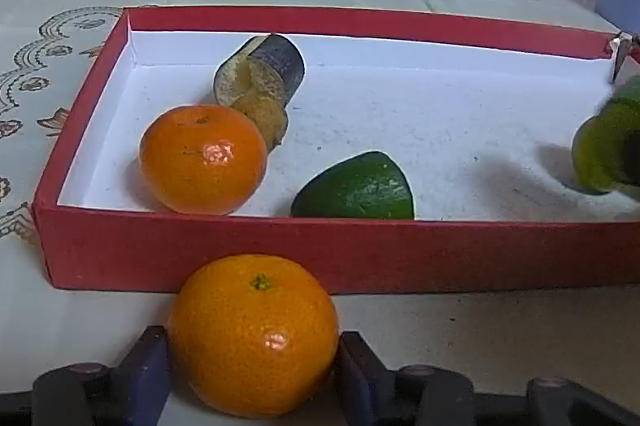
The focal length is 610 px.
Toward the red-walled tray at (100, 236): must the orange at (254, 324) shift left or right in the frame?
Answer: left
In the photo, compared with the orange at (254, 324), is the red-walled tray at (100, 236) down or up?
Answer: up
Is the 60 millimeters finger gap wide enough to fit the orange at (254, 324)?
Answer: yes
